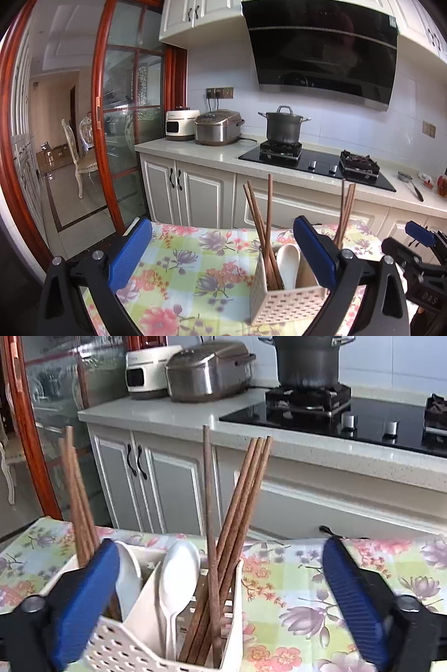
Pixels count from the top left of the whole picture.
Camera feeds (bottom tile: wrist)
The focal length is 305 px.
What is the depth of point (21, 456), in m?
2.138
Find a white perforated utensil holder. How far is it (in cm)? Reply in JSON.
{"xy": [165, 665], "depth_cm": 19.6}
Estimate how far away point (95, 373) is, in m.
1.463
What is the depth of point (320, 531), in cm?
69.2
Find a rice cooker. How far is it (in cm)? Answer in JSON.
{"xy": [209, 369], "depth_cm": 104.6}
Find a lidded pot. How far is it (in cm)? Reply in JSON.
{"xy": [306, 355], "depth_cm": 77.7}
